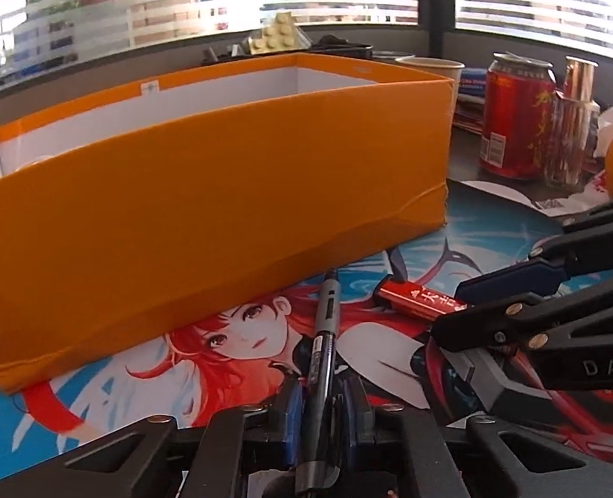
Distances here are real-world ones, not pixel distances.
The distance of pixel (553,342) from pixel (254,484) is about 11.4 centimetres.
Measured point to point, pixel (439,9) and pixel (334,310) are 64.0 centimetres apart.
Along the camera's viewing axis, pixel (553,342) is 11.5 centimetres out.
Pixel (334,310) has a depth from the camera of 20.0 centimetres.
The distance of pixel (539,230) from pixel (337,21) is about 43.3 centimetres.
